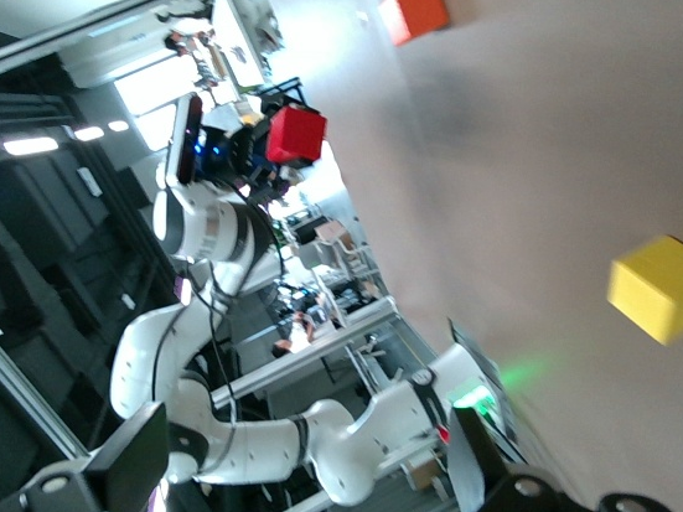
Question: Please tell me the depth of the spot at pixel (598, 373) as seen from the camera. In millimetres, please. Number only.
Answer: 554

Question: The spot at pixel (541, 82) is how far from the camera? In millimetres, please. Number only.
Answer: 412

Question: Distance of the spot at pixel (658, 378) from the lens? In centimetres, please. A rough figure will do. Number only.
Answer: 45

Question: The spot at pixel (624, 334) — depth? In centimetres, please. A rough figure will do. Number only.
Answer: 47

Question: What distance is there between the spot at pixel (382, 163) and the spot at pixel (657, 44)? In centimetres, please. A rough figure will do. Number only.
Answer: 72

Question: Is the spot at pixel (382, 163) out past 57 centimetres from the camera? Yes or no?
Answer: Yes

